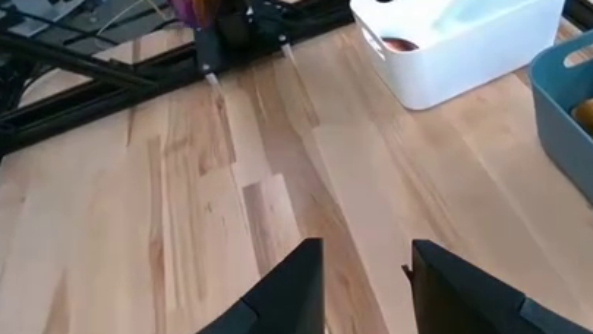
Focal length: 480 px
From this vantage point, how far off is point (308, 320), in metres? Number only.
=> 0.076
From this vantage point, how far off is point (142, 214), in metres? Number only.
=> 0.512
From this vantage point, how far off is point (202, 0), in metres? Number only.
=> 0.559
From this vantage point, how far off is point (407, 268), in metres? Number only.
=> 0.379
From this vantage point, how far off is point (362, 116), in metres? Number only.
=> 0.514
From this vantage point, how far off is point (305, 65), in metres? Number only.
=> 0.610
